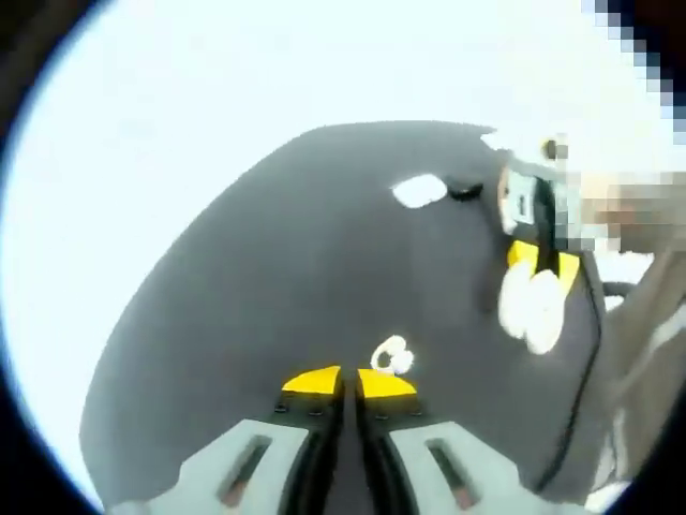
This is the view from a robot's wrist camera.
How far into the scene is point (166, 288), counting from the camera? roughly 273 mm
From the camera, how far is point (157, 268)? roughly 326 mm
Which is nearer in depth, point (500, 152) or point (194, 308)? point (194, 308)
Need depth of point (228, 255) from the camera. roughly 278 mm
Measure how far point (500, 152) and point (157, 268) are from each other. roughly 691 mm
